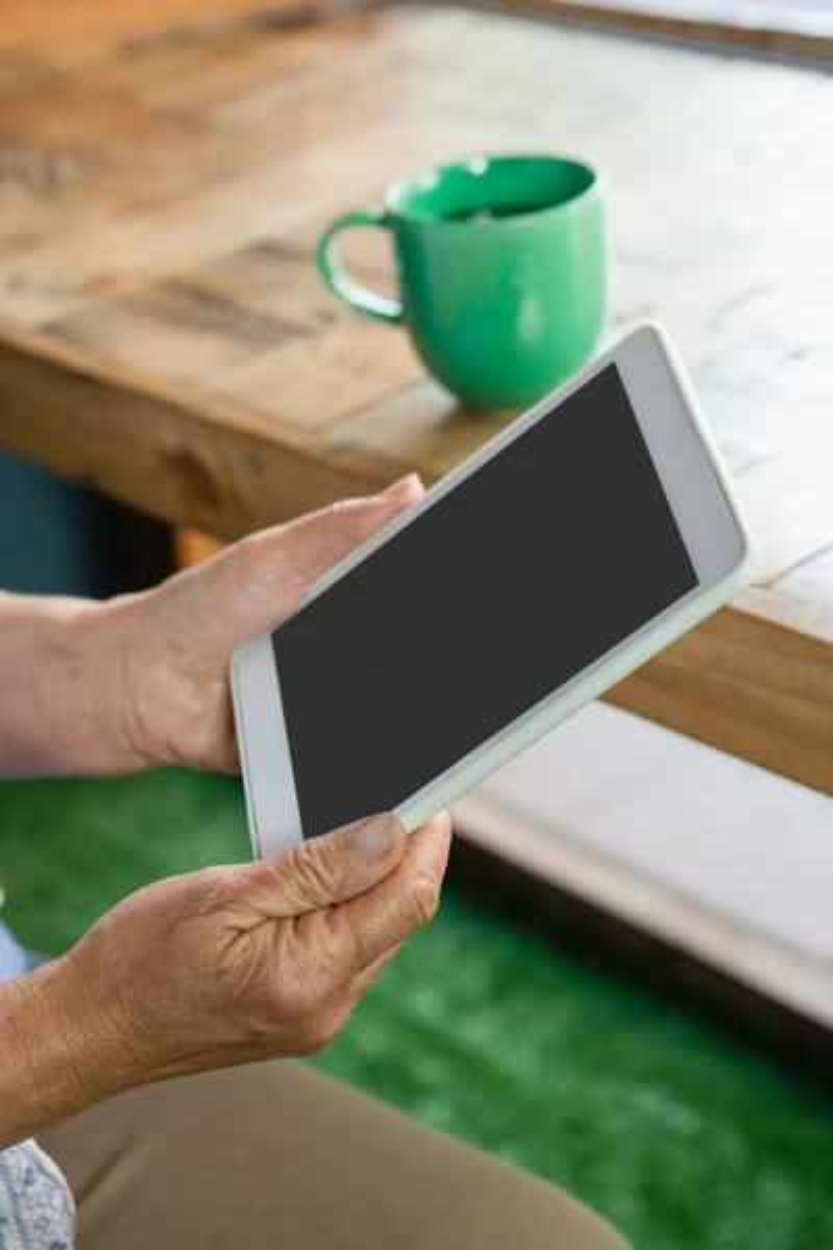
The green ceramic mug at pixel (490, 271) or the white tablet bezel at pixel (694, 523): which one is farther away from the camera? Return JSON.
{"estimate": "green ceramic mug"}
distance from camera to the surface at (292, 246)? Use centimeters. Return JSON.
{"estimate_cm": 126.3}
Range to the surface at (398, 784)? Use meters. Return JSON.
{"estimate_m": 0.898}
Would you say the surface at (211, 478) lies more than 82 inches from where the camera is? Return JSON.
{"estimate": false}
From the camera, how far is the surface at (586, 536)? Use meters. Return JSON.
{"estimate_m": 0.881}
